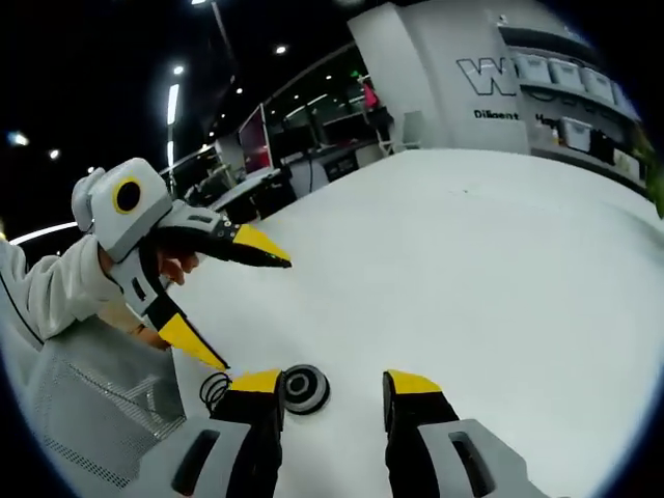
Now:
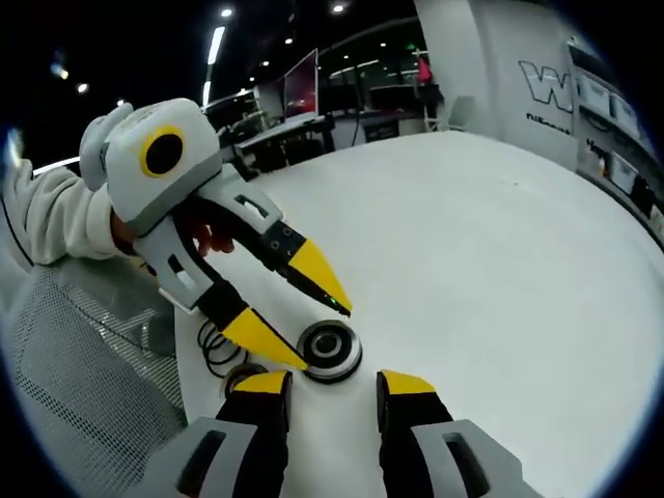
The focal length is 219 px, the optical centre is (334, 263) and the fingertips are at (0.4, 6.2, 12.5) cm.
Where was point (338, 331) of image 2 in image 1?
[306, 372]
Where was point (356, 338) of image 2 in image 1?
[321, 377]
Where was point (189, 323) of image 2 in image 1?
[189, 377]
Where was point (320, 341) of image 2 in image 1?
[292, 383]
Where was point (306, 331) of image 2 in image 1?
[282, 375]
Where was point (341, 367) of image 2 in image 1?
[311, 401]
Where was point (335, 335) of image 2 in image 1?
[304, 376]
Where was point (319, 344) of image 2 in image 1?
[292, 385]
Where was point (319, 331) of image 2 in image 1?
[291, 374]
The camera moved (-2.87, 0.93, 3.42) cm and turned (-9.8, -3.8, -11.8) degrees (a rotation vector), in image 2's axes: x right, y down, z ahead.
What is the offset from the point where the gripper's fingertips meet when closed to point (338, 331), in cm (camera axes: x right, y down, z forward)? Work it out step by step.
Match in image 1: (306, 372)
Lens distortion: too large to triangulate
Depth ~ 13.6 cm
Right of the camera = (x - centre x) * depth / focal length = (338 - 334) * 13.6 / 219 = 0.2 cm
Down from the camera = (y - centre y) * depth / focal length = (331 - 263) * 13.6 / 219 = 4.2 cm
From the fingertips = (right, down, depth) - fingertips = (0.2, 4.2, 13.6) - (0.4, 6.2, 12.5) = (-0.2, -2.0, 1.1) cm
Would the fingertips close on that exact spot? no
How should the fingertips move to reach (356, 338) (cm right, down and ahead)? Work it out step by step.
Match in image 1: (321, 377)
Lens distortion: too large to triangulate
Depth ~ 13.1 cm
Right of the camera ~ 1.4 cm
Down from the camera ~ 4.7 cm
From the fingertips = (right, down, depth) - fingertips = (1.4, 4.7, 13.1) - (0.4, 6.2, 12.5) = (1.0, -1.5, 0.6) cm
Would the fingertips close on that exact spot? maybe
